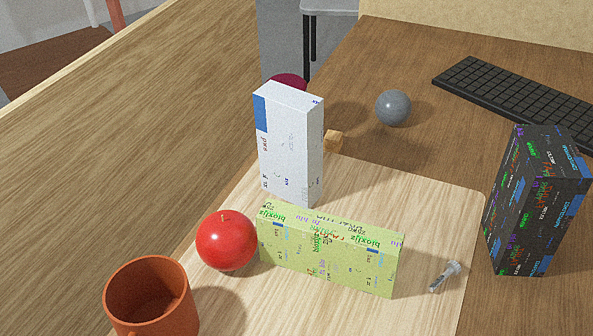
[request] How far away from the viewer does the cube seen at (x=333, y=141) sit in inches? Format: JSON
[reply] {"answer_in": 31.2}
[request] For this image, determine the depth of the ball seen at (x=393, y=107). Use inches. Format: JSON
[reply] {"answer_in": 32.1}
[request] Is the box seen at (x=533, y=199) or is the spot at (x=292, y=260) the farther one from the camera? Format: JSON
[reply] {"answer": "spot at (x=292, y=260)"}
